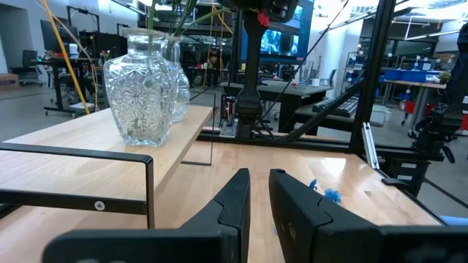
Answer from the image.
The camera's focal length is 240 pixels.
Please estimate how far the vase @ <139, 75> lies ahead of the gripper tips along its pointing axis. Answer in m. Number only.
0.15

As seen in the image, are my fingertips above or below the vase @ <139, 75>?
below

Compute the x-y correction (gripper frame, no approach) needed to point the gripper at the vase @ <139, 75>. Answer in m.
left by 0.11 and up by 0.03

